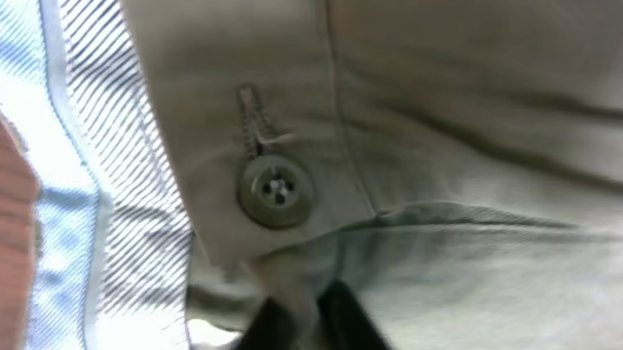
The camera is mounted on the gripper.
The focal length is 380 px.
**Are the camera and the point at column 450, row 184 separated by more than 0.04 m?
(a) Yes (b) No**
a

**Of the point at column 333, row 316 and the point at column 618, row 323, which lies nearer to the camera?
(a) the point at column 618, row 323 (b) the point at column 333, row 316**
b

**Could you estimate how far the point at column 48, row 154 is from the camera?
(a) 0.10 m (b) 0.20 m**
a

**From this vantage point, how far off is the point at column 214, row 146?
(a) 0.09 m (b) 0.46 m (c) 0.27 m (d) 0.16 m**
a

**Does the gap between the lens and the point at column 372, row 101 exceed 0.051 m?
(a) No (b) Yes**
b

